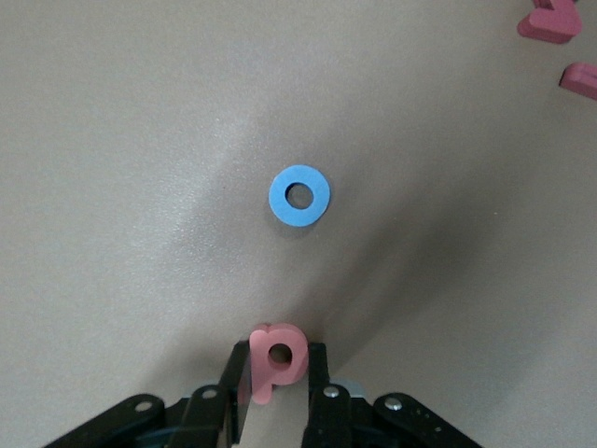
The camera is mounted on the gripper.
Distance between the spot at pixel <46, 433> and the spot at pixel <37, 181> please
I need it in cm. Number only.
10.9
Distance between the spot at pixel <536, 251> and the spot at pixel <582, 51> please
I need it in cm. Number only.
8.8
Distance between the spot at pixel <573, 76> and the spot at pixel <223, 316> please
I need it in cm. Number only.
18.0
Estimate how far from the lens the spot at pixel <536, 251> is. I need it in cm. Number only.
16.0
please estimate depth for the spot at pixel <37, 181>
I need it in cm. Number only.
15.0
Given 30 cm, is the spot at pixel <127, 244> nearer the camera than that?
yes
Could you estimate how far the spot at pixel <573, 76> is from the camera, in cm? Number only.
15.0
